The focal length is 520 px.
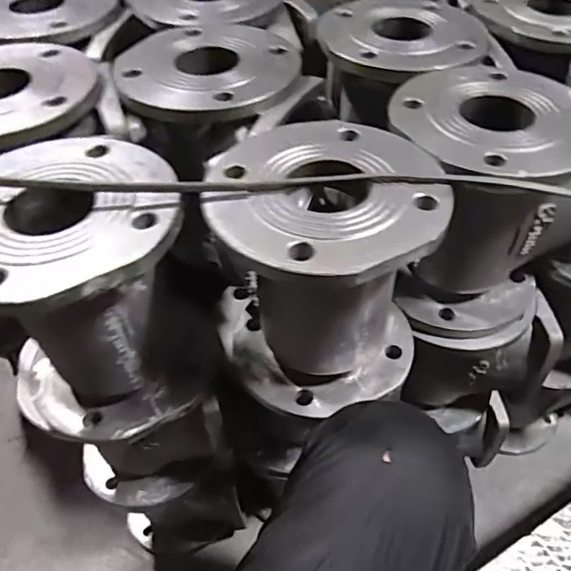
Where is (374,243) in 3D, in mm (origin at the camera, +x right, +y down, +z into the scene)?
(59, -27, 348)

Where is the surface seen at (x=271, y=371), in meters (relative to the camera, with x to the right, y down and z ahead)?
(-0.013, 0.084, 0.501)

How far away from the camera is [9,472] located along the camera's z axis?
871 millimetres

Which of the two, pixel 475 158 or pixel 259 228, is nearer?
pixel 259 228

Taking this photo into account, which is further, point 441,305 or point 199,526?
point 199,526

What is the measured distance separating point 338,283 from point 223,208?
102 millimetres

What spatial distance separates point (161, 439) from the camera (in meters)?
0.56

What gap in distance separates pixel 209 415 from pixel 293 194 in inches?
9.78

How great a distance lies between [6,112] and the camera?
0.49 metres

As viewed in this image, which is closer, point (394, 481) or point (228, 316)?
point (394, 481)

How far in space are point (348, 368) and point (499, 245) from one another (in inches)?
7.19

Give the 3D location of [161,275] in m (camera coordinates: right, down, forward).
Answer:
(-0.123, -0.008, 0.530)

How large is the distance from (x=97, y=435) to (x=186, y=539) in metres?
0.39

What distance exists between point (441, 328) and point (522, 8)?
1.284ft

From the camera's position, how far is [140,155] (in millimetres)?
434

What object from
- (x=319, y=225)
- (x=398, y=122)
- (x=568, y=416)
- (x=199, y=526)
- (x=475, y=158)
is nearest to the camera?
(x=319, y=225)

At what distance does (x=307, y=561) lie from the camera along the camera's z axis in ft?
1.14

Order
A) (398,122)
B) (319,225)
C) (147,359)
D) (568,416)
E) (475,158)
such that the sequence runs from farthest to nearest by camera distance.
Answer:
(568,416) → (147,359) → (398,122) → (475,158) → (319,225)

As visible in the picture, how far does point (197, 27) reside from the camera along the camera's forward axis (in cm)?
58.8

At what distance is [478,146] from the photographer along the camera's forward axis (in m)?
0.42

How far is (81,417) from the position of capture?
1.557 feet

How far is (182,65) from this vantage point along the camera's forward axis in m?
0.53

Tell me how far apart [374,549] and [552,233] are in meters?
0.34
